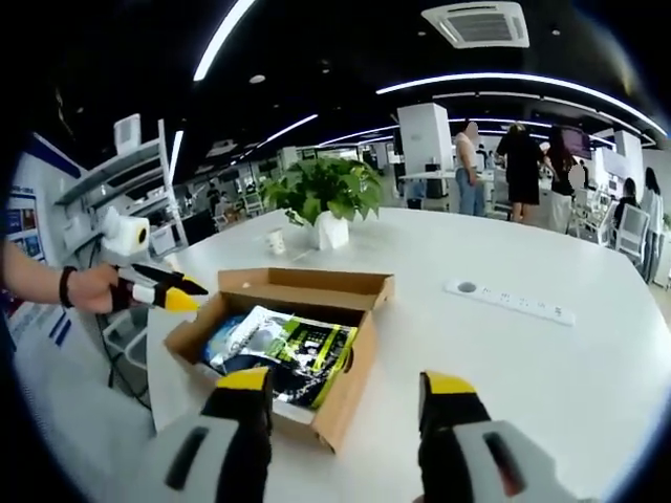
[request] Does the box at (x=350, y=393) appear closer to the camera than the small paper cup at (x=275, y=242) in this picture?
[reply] yes
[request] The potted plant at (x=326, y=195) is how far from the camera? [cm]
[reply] 59.9 cm
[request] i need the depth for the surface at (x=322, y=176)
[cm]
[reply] 57.8 cm
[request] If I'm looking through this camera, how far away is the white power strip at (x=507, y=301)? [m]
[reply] 0.337 m
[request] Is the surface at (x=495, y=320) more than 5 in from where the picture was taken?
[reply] yes
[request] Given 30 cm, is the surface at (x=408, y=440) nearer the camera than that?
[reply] yes
